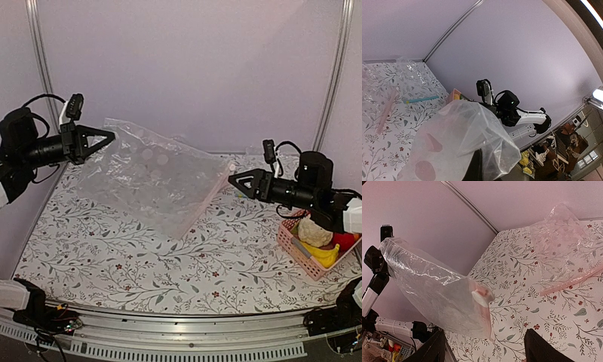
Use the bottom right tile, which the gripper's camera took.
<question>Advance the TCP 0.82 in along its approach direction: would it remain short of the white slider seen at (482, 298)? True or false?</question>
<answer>True.</answer>
